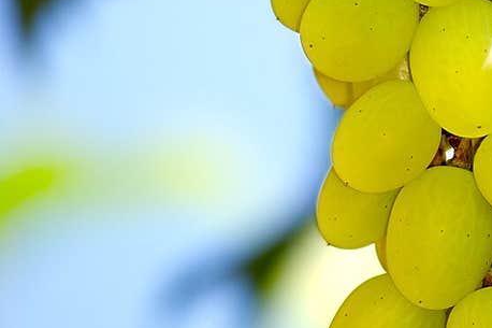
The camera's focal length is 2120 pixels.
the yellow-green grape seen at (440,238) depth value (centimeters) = 33
